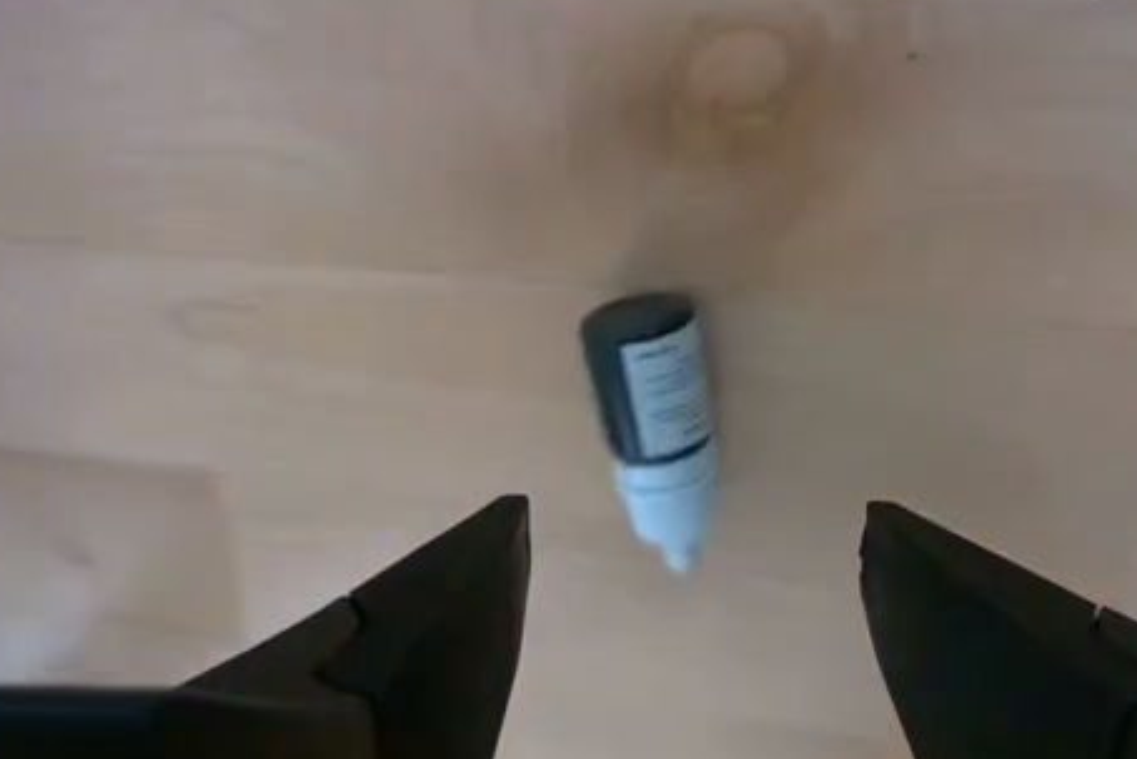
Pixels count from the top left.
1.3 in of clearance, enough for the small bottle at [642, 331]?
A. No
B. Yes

B

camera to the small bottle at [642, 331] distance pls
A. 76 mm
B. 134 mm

B

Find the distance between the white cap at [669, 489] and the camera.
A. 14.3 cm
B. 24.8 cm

A

